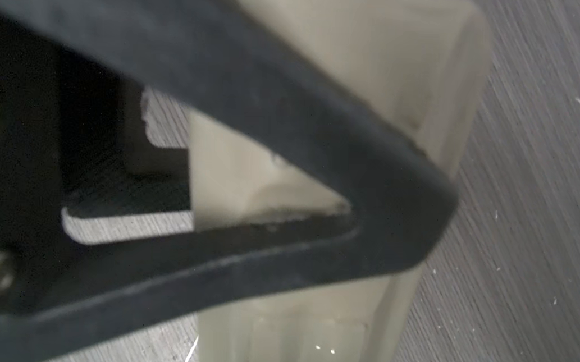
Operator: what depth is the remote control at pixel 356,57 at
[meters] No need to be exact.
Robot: 0.06 m from the camera.
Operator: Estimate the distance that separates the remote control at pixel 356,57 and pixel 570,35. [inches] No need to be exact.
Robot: That's roughly 10 in.
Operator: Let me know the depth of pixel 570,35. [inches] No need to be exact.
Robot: Its depth is about 9 in.
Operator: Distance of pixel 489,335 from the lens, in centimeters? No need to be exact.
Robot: The depth is 22 cm.
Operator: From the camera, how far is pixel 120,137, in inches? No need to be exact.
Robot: Around 3 in.
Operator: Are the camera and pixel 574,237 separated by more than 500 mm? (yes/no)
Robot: no
